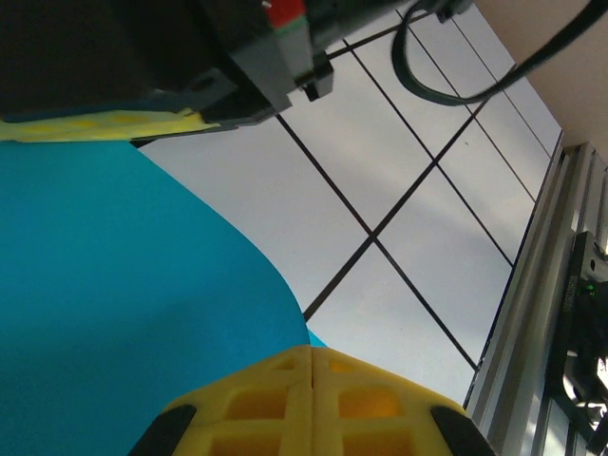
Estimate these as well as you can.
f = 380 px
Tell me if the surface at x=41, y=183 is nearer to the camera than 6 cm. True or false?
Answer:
false
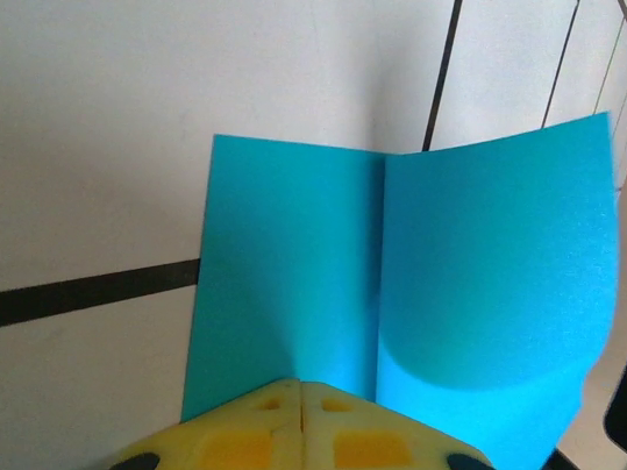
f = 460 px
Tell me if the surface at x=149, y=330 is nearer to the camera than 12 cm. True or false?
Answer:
true
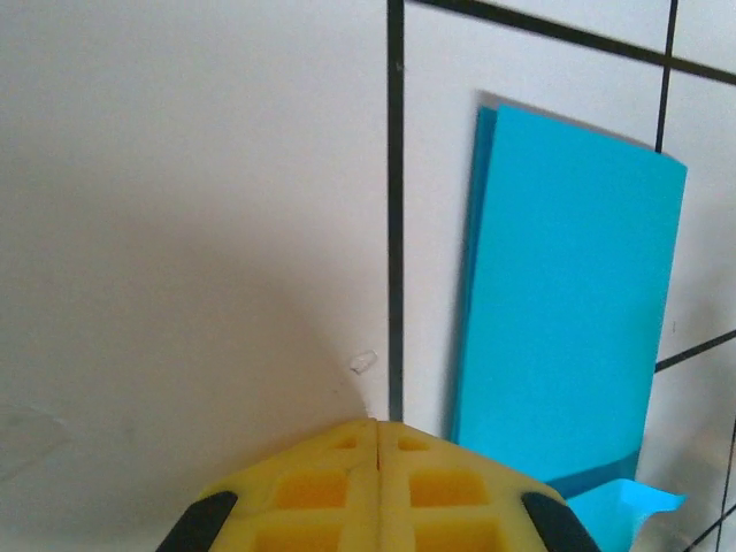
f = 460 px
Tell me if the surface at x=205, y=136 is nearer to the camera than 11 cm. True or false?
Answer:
true
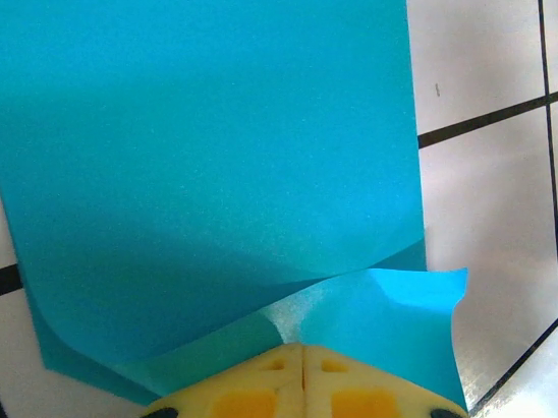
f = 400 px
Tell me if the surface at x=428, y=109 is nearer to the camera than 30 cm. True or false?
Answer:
true
